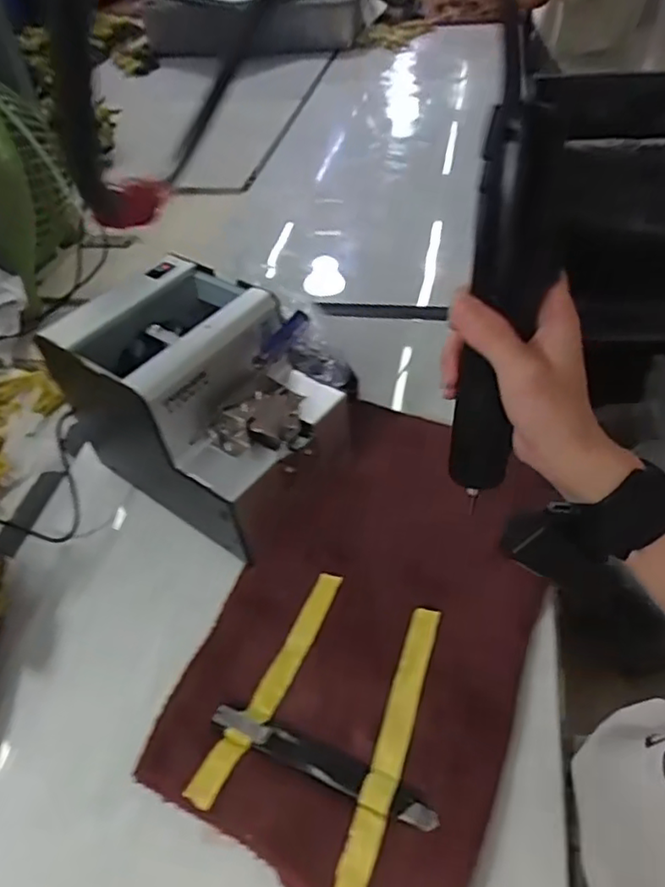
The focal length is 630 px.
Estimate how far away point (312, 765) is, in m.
0.352
